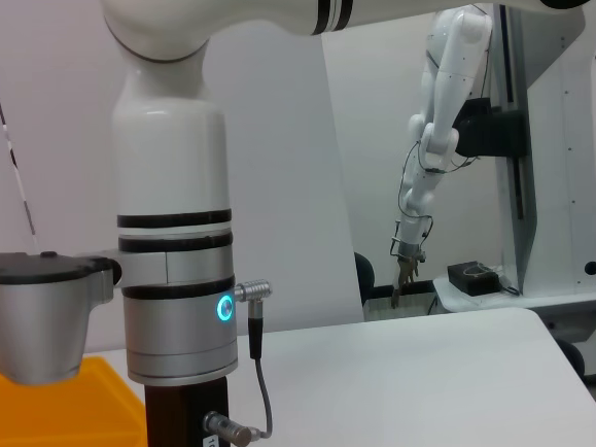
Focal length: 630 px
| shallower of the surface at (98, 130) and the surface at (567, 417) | the surface at (567, 417) |
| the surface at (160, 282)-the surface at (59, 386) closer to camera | the surface at (160, 282) |
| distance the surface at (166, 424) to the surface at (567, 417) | 33.8 centimeters |
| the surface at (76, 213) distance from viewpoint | 79.6 centimeters |
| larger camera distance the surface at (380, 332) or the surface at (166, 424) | the surface at (380, 332) |
